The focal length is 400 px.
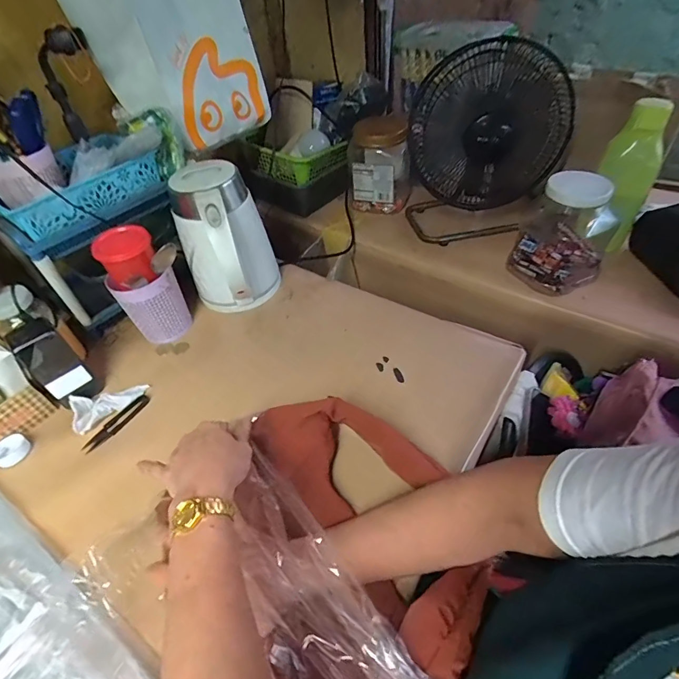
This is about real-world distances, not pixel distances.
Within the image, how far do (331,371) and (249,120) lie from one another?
524 mm

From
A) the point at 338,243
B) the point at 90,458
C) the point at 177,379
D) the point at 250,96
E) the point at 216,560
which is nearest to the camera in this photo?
the point at 216,560

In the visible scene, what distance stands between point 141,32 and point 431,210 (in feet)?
1.999

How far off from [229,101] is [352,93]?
0.918ft

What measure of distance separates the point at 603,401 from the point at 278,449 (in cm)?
43.6

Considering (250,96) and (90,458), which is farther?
(250,96)

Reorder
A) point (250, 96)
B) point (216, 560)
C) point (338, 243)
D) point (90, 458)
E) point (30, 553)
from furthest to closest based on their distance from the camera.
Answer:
1. point (338, 243)
2. point (250, 96)
3. point (90, 458)
4. point (30, 553)
5. point (216, 560)

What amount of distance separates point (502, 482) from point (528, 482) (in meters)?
0.021

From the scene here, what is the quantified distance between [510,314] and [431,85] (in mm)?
455

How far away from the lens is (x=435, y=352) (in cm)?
61.6

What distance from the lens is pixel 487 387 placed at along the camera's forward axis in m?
0.575

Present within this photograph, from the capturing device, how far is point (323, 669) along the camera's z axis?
28.5cm

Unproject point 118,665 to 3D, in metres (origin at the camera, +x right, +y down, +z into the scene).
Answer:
(-0.204, 0.300, 0.372)

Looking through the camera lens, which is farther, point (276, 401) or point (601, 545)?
point (276, 401)

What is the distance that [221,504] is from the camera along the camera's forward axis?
1.077 ft

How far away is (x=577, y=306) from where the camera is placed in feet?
2.285

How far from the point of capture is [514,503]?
35.0 centimetres

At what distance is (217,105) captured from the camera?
2.303 feet

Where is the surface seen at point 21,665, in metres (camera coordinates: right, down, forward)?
(-0.292, 0.299, 0.371)

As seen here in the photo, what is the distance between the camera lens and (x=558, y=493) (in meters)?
0.305

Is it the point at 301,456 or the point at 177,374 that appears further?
the point at 177,374

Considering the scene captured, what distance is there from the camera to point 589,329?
0.680 m

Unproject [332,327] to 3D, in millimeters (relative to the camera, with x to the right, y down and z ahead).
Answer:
(-11, -20, 642)
